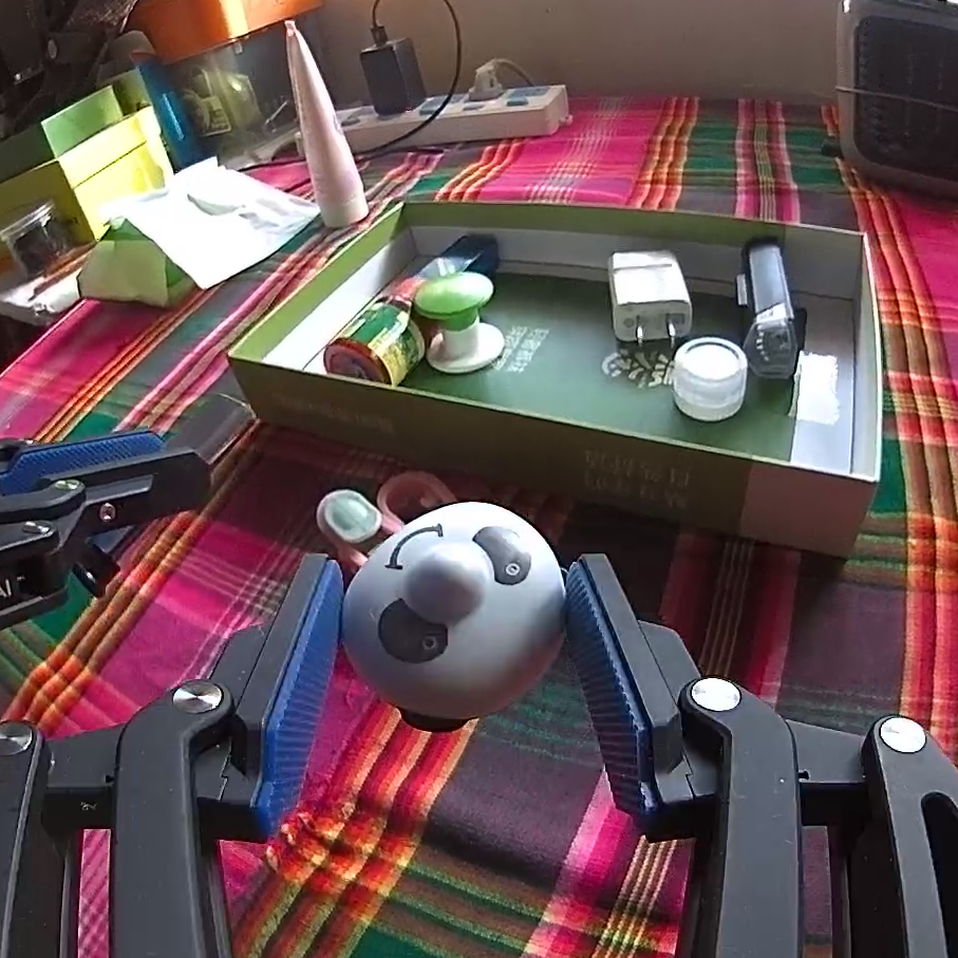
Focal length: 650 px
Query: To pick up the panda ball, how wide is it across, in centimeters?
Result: 4.4
